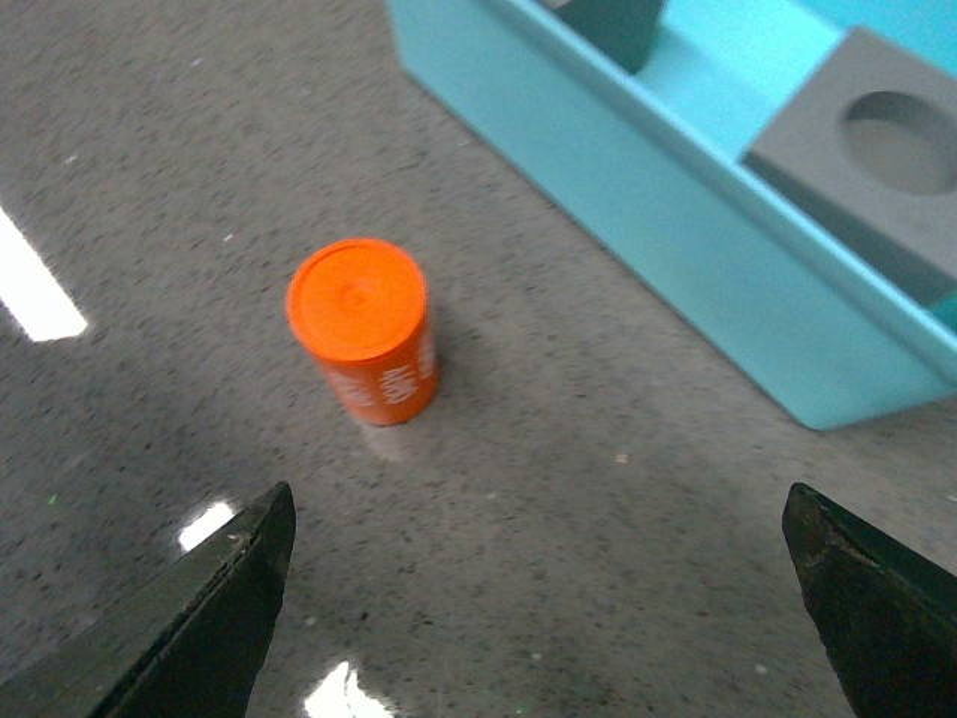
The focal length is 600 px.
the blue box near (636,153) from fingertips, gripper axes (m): 0.05 to the right, 0.03 up, 0.16 forward
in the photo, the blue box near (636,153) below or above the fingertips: above
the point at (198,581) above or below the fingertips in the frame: below
